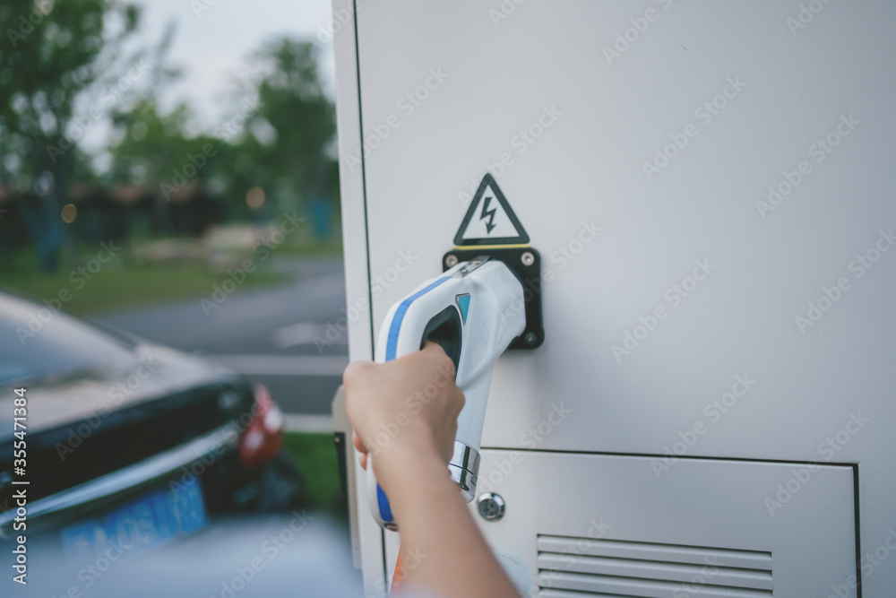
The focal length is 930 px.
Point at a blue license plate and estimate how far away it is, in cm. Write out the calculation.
Location: (139, 522)
Endpoints: (65, 547), (203, 502)
Size in pixels = √((203 − 65)² + (547 − 502)²) = 145 px
Actual size ≈ 38.3 cm
Depth = focal length × actual size ÷ size in pixels = 930 × 38.3 ÷ 145 = 245.6 cm
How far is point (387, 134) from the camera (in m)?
1.734
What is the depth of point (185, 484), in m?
2.599
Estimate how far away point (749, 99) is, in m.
1.551
